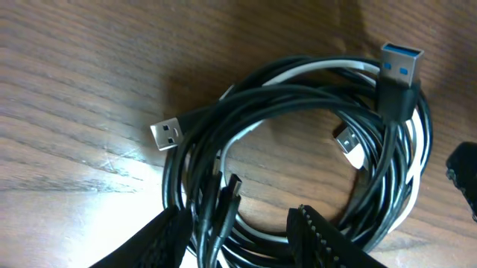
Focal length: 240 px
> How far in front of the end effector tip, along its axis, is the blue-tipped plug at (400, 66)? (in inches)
0.6 inches.
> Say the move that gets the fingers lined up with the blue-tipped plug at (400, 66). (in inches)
2.2 inches right, 2.2 inches up.
